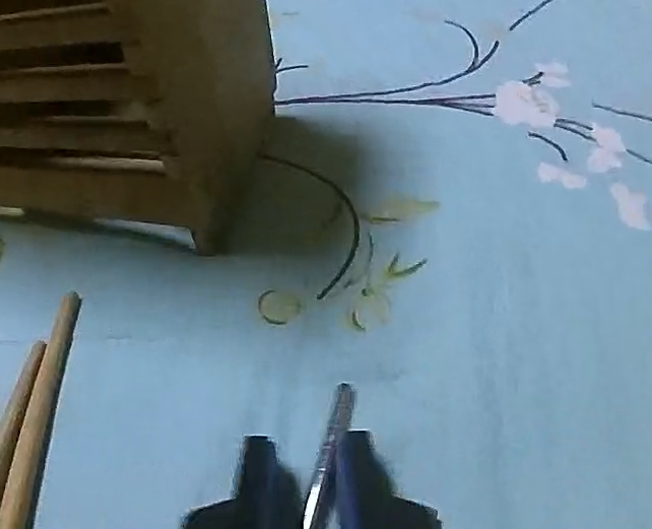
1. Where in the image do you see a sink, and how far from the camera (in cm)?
I can't spot any sink.
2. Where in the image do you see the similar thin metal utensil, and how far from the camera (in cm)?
column 321, row 490, 12.1 centimeters
